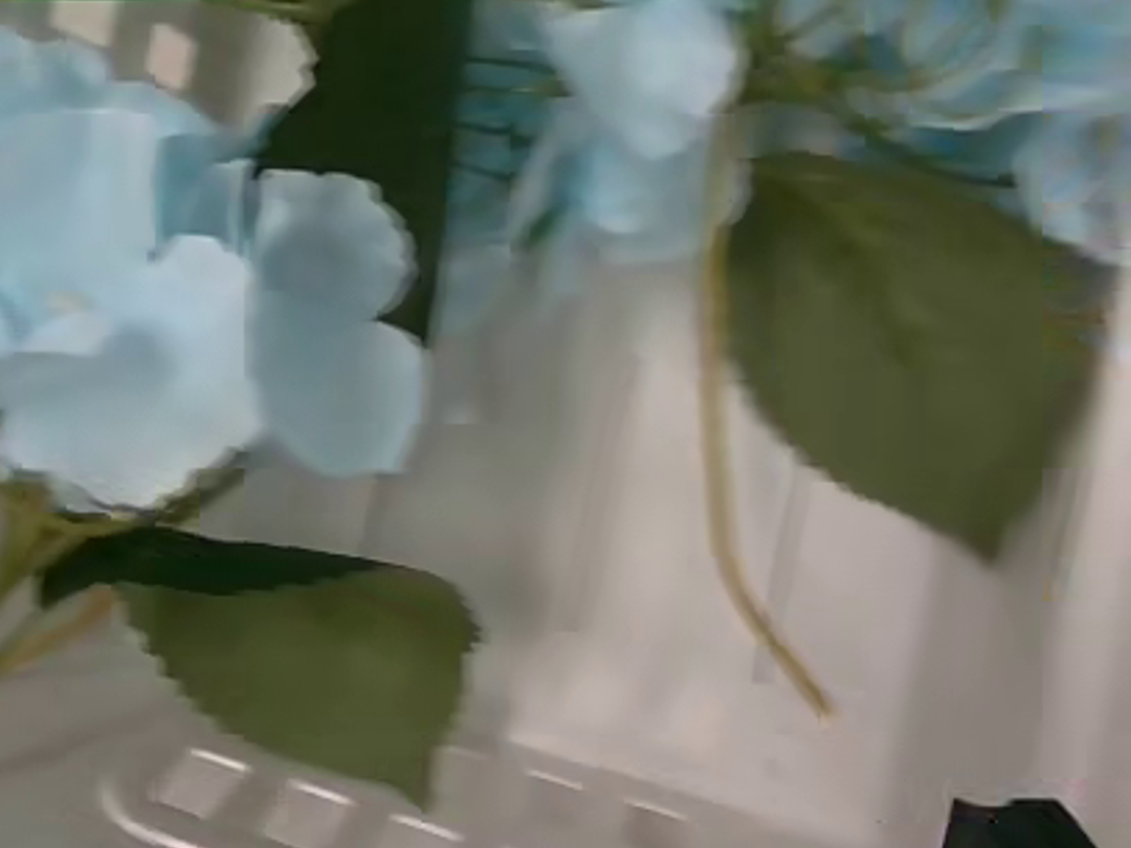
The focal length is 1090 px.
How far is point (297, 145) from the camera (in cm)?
18.4
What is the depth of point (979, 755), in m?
0.253
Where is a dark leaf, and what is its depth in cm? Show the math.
Pixel: (930, 350)
Edges: (730, 251), (1072, 422)
Span in the image = sqrt((1072 - 730)^2 + (422 - 251)^2) = 382 px
Real span ≈ 8.8 cm
Distance = focal length * real span / span in the image = 1090 * 8.8 / 382 = 25.1 cm
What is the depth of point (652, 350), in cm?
29.1
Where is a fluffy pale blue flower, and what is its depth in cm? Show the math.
Pixel: (328, 381)
Edges: (338, 175), (338, 475)
Span in the image = 475 - 175 = 300 px
Real span ≈ 5.2 cm
Distance = focal length * real span / span in the image = 1090 * 5.2 / 300 = 18.9 cm
